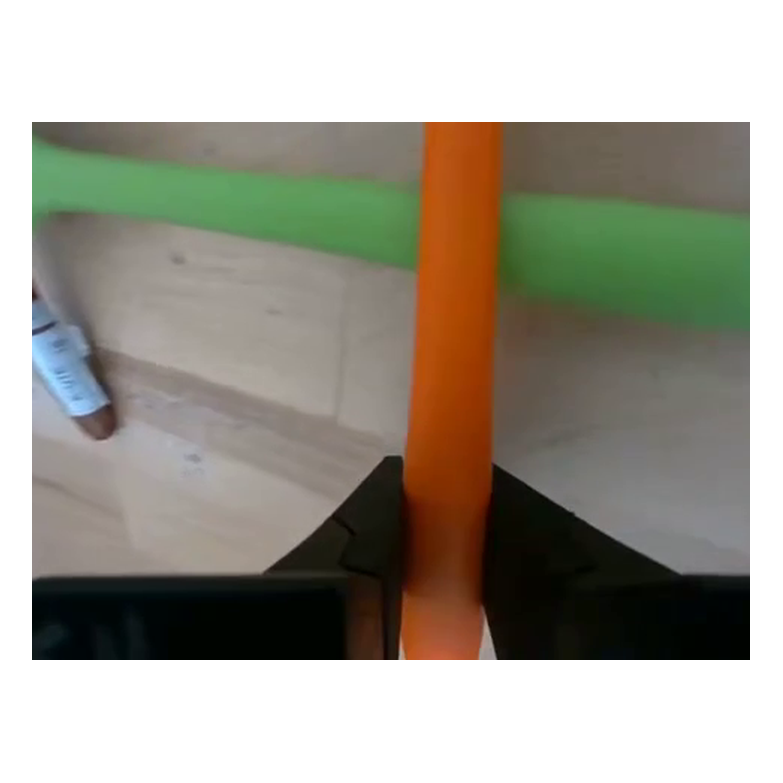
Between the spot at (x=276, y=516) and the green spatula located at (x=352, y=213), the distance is 0.10 metres.
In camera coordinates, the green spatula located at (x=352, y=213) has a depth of 0.08 metres.
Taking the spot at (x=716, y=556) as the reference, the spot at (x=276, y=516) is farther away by 0.04 metres.
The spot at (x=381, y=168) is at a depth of 0.09 metres.
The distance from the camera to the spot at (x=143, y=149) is 0.10 metres.
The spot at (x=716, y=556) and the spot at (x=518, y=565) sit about 0.06 metres from each other.
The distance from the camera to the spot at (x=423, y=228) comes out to 0.07 metres.
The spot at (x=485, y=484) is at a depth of 0.08 metres.
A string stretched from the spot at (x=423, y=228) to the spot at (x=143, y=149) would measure 0.07 metres.
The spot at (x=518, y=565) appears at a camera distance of 0.07 metres.
